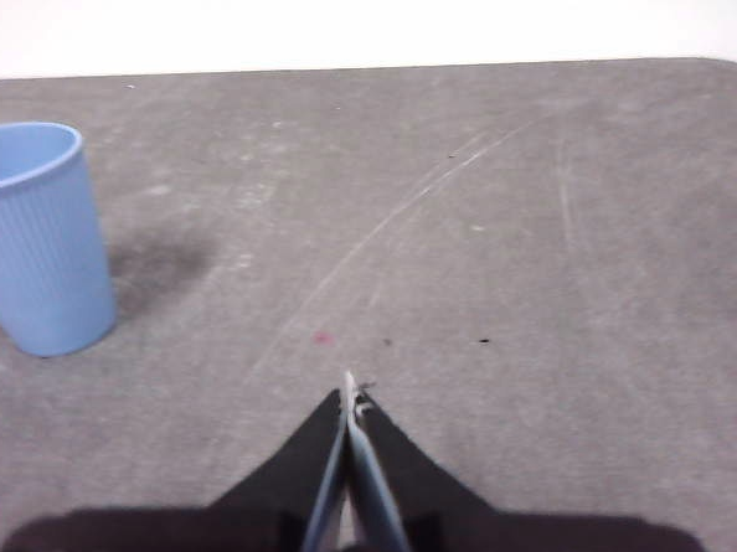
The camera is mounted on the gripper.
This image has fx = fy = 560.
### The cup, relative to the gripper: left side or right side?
Left

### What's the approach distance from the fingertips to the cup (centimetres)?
13.4 cm

